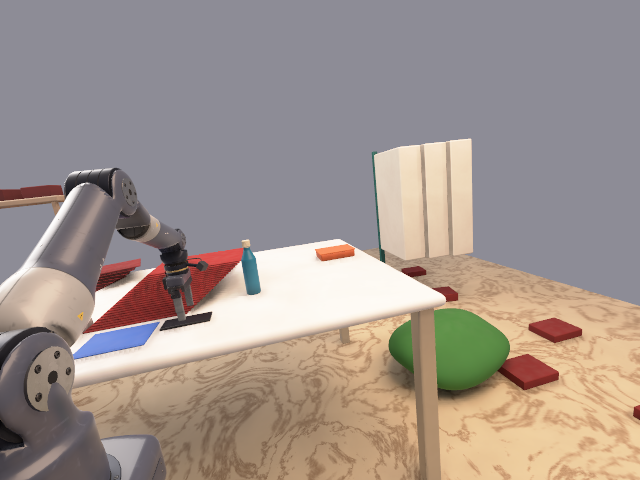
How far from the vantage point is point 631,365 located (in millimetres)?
1550

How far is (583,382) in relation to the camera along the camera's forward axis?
147.3 centimetres

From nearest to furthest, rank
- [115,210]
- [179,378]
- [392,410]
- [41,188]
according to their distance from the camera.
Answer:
[115,210] → [392,410] → [179,378] → [41,188]

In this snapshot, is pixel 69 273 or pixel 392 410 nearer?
pixel 69 273

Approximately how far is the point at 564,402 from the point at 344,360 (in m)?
1.115

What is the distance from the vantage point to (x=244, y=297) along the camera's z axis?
1.102 metres

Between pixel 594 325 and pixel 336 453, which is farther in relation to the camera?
pixel 594 325

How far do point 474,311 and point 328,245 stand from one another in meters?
1.376

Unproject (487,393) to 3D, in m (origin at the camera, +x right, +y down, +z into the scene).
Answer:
(0.847, 0.776, 1.474)

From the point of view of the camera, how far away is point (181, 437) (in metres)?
1.424

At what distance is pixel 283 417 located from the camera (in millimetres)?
1474

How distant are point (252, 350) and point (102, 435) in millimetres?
909

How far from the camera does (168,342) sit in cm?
82.0

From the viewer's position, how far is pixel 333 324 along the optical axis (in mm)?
843

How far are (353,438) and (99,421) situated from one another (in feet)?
4.563

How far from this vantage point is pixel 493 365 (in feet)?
4.721

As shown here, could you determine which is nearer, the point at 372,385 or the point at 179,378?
the point at 372,385

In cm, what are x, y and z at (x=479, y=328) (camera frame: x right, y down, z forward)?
(86.2, 47.8, 157.6)

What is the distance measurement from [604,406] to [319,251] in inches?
58.27

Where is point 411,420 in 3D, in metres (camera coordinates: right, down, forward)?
(0.429, 0.846, 1.367)

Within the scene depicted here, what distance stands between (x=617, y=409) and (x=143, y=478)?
1.859 meters

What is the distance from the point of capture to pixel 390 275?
1.156 metres

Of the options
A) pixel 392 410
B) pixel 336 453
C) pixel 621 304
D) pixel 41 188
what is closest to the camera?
pixel 336 453
